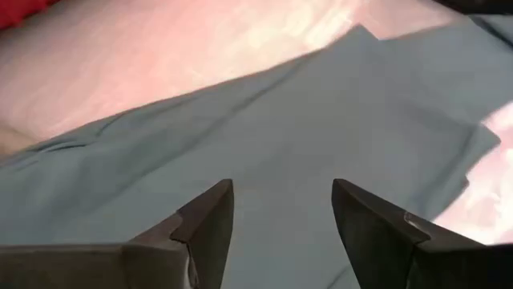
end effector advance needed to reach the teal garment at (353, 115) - 19 cm
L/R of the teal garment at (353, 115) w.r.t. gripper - Right
